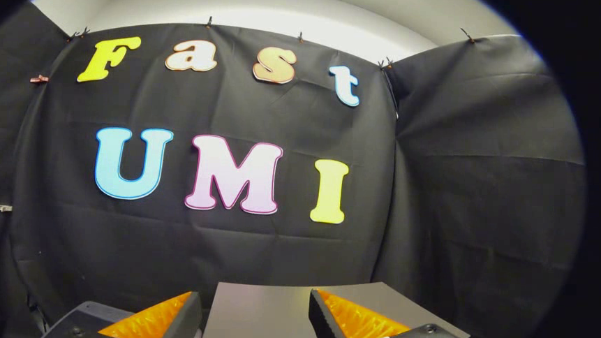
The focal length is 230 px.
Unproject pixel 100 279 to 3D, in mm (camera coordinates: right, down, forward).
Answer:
(-767, 476, 529)

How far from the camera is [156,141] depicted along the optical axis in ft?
2.405

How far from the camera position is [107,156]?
0.645 m

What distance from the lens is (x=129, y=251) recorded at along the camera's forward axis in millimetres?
611

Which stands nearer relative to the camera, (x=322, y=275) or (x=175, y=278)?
(x=175, y=278)

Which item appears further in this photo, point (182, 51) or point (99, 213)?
point (182, 51)

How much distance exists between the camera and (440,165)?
813mm

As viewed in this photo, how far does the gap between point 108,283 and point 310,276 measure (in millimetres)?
848

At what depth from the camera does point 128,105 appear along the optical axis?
70.8 cm

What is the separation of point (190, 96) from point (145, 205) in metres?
0.529

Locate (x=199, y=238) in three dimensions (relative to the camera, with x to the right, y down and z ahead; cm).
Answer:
(-35.9, 28.2, 72.5)

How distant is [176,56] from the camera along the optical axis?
32.17 inches

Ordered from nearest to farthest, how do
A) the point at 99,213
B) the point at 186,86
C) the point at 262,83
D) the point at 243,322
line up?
the point at 243,322, the point at 99,213, the point at 186,86, the point at 262,83

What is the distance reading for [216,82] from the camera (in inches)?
33.91

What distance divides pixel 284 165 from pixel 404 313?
726 millimetres

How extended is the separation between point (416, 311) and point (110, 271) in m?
0.992

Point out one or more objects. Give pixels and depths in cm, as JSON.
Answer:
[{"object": "grey washing machine", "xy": [260, 336], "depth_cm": 22.4}]

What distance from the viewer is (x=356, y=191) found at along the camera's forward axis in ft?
3.220
